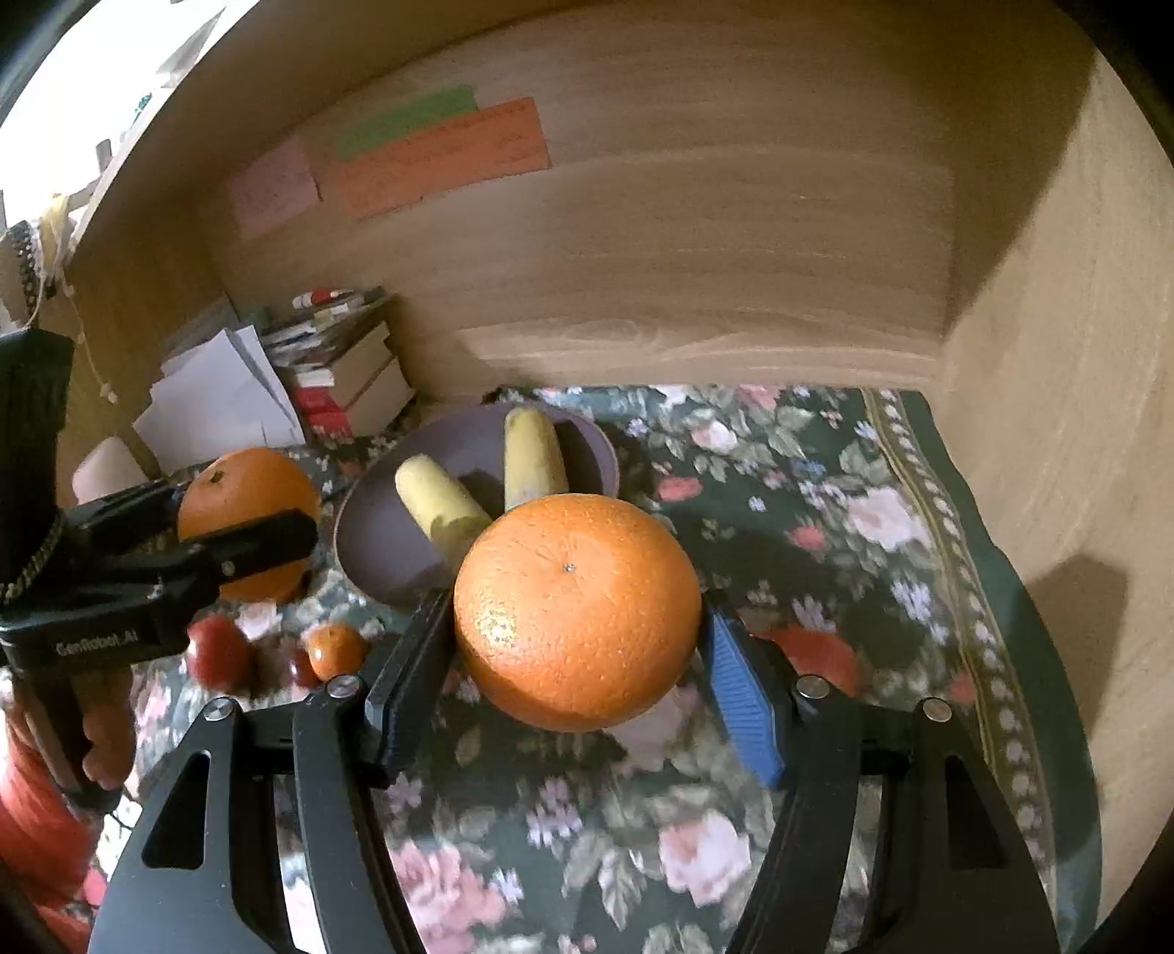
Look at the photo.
Input: Is the large orange located at <577, 601> over 3.9 cm wide?
A: No
B: Yes
Output: B: Yes
Input: Determine whether the red fruit located at <218, 654> must move left or right to become horizontally centred in the image.
A: right
B: left
Output: A: right
Input: Does the red fruit located at <218, 654> lie farther from the camera than the large orange located at <577, 601>, or closer to it?
A: closer
B: farther
Output: B: farther
Input: To get the red fruit located at <218, 654> over to the large orange located at <577, 601>, would it have to go right or left in the image?
A: left
B: right
Output: B: right
Input: Which way sideways should the soft floral cloth located at <805, 501> move so that it sits halfway across the photo horizontally?
A: left
B: right
Output: A: left
Input: When the large orange located at <577, 601> is moved to the dark round plate located at <389, 558>, does it go right or left in the photo?
A: right
B: left
Output: B: left
